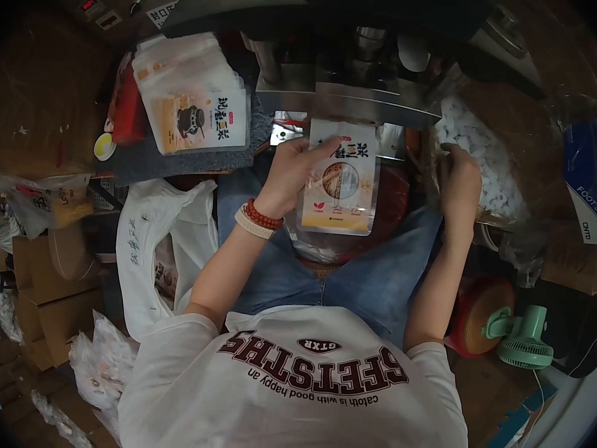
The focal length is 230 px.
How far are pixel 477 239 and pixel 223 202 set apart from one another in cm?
101.8

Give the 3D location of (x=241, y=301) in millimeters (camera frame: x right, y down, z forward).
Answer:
(-118, 158, 446)

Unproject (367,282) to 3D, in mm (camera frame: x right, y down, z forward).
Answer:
(150, 126, 471)

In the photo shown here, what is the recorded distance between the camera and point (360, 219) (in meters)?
0.317

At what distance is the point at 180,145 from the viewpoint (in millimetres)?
343

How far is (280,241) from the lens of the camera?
479 millimetres

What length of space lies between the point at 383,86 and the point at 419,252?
15.46 inches

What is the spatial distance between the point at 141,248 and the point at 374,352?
0.482m

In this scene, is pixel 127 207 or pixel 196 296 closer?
pixel 196 296

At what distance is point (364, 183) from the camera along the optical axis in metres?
0.302

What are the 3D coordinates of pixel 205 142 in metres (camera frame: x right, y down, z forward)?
(-0.154, -0.136, 0.343)

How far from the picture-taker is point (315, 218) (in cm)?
31.8

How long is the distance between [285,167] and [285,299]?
0.932ft

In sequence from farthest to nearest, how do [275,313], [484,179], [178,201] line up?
[178,201] > [275,313] > [484,179]

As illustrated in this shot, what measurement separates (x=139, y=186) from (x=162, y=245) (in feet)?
0.646

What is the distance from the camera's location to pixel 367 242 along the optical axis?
532mm

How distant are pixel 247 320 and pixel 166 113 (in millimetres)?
419

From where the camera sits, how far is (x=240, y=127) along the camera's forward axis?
334 millimetres

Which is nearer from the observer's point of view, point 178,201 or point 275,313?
point 275,313

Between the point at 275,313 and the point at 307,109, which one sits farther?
the point at 275,313

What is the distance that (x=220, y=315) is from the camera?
32.2 centimetres

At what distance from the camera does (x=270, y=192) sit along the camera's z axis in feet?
0.919

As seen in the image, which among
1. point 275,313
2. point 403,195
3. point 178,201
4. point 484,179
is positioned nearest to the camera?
point 484,179
